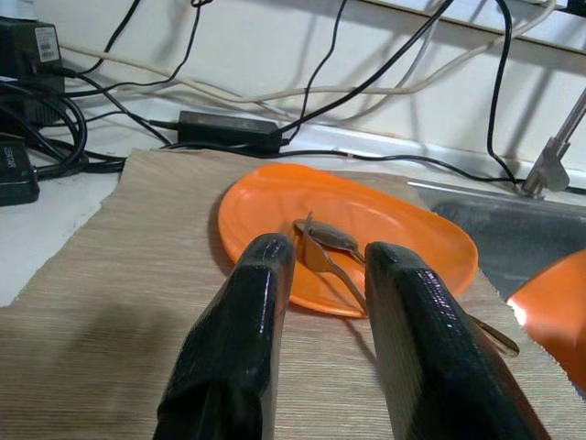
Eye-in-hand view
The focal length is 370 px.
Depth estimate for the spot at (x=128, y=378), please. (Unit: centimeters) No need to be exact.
Approximately 18 cm.

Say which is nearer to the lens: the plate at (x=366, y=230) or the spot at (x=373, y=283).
The spot at (x=373, y=283).

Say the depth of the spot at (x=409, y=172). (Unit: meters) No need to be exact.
Approximately 0.55 m.

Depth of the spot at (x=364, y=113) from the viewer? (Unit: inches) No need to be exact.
Approximately 22 in.

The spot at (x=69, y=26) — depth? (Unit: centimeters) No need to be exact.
Approximately 45 cm.

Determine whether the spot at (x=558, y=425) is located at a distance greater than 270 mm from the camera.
No.

